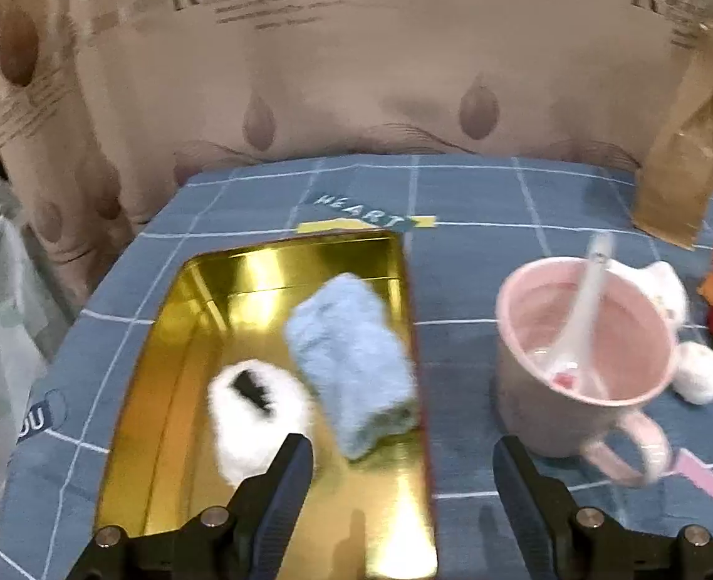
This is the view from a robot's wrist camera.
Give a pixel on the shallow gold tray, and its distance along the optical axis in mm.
(171, 407), 243mm

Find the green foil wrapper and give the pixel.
This photo doesn't show any green foil wrapper.

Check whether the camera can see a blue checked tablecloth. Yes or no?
yes

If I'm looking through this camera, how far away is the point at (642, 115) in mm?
369mm

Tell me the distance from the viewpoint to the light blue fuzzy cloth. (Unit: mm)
203mm

